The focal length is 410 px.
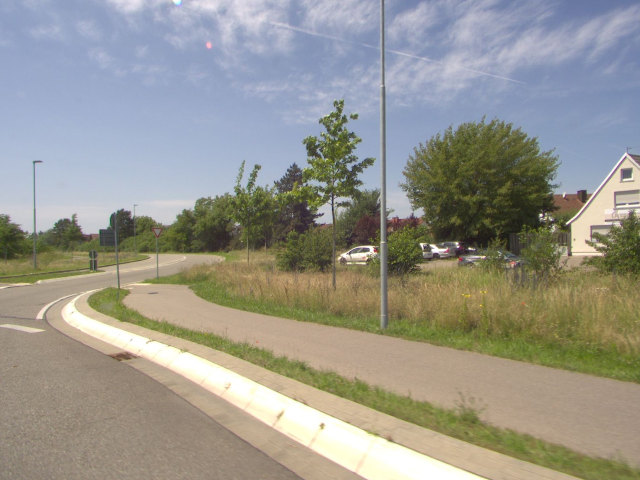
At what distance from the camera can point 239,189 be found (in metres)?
27.9

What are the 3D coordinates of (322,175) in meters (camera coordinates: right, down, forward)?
(0.06, -1.92, 12.65)

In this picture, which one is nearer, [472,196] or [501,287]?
[501,287]

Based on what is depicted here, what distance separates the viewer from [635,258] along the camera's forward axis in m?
12.9

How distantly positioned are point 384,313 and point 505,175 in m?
37.9

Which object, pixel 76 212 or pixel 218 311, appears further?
pixel 76 212

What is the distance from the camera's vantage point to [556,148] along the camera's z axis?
129 feet

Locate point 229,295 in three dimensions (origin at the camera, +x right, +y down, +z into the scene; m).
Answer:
(-3.13, 1.83, 13.88)

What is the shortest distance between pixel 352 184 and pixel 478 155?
30949 millimetres

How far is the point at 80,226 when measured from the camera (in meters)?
47.5

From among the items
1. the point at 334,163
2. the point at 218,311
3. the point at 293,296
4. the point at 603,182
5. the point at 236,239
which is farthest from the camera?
the point at 236,239

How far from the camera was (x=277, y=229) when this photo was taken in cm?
6982

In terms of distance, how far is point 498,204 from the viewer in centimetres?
3778

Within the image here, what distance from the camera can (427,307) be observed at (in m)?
8.29

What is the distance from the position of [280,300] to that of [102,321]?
463 cm

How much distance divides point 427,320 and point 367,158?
662 cm

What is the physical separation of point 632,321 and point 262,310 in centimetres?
749

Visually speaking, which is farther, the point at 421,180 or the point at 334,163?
the point at 421,180

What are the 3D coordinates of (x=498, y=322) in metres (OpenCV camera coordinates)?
(3.07, 1.37, 7.06)

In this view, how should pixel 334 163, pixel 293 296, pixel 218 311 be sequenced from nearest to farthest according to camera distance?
pixel 218 311 < pixel 293 296 < pixel 334 163

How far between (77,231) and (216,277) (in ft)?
125

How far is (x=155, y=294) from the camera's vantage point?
14.7 metres

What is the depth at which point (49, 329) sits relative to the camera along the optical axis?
783 cm
